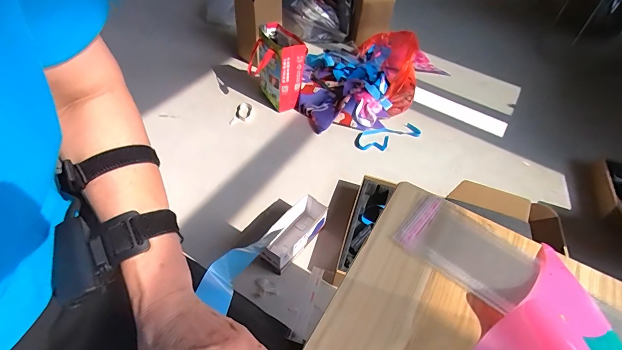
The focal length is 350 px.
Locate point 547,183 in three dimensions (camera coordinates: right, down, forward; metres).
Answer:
(0.842, 0.029, 1.245)

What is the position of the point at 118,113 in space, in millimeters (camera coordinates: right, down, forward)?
(-165, -53, 299)

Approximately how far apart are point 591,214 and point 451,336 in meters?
1.127

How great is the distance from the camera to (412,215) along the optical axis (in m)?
0.481

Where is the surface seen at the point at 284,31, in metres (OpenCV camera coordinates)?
(-0.102, -0.544, 1.328)

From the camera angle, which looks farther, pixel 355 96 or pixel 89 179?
pixel 355 96

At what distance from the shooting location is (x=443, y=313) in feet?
1.302

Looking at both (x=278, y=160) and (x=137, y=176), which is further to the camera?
(x=278, y=160)

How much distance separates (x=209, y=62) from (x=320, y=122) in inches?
27.21

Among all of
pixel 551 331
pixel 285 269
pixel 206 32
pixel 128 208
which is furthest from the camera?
pixel 206 32

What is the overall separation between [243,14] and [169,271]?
146.0 cm

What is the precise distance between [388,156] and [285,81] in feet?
1.566

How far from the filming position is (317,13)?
1.736m

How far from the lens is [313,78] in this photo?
4.977 ft

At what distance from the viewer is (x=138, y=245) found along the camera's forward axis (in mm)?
275

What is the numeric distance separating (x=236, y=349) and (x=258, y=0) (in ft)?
4.678

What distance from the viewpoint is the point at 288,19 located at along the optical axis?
5.899 feet

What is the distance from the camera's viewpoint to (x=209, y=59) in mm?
1717

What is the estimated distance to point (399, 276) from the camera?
1.379 feet

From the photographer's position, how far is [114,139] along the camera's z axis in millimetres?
296

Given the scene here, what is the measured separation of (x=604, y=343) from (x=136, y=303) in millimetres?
475

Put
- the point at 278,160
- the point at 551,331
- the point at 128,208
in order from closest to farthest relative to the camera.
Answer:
the point at 128,208 → the point at 551,331 → the point at 278,160

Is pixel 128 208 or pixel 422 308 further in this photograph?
pixel 422 308
